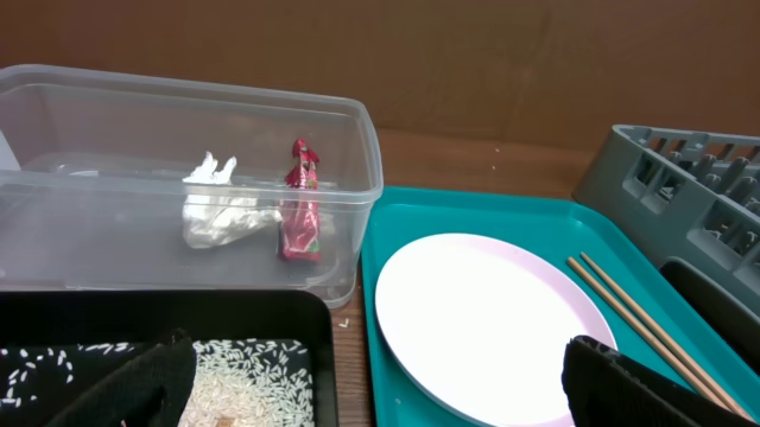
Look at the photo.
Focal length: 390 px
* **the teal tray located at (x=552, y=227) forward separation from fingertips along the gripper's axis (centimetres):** 32.5
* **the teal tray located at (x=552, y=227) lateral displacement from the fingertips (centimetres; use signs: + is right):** 19.9
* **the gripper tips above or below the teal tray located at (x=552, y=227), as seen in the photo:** below
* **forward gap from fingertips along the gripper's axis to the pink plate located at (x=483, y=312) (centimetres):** 17.8
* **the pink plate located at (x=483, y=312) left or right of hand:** right
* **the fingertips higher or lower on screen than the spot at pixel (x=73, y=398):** higher
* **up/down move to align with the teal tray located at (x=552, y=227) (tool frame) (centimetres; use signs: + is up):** -13.8
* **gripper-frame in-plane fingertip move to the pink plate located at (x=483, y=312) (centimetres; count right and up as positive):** [8.4, -13.9]
